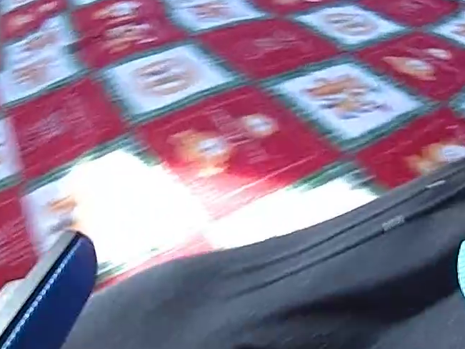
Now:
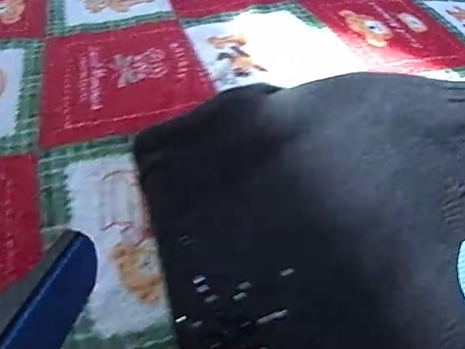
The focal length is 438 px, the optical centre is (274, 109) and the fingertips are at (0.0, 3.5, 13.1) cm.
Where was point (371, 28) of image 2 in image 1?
[206, 150]
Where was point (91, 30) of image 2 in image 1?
out of view
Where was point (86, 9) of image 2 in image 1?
out of view
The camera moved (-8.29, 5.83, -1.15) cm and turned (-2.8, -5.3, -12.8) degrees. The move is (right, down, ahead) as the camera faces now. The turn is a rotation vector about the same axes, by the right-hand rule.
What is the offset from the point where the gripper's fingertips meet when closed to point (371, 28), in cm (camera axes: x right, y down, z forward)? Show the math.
In image 1: (206, 150)
Lens distortion: small
Corrected for the turn = (206, 150) rotated by (2.8, 5.3, 12.8) degrees = (242, 117)
Disparity in x = 242 − 371 = -129 px
Pixels from centre = 242 − 274 = -32 px
Depth = (focal length × move right − pixels from centre × move ahead) / disparity = (438 × (-8.29) − (-32) × (-1.15)) / (-129) = (-3631.02 − 36.8) / (-129) = -3667.82 / (-129) = 28.4 cm
Right of the camera ≈ 6.4 cm
Down from the camera ≈ -5.4 cm
Offset = (right, down, depth) − fingertips = (6.4, -5.4, 28.4) − (0.0, 3.5, 13.1) = (6.4, -8.9, 15.3) cm
Between the fingers? no
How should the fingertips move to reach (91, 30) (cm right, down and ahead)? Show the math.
In image 1: out of view, so can't triangulate
Depth by eye ≈ 24.8 cm
Right of the camera ≈ -11.2 cm
Down from the camera ≈ -4.8 cm
Offset = (right, down, depth) − fingertips = (-11.2, -4.8, 24.8) − (0.0, 3.5, 13.1) = (-11.2, -8.3, 11.7) cm
Between the fingers? no
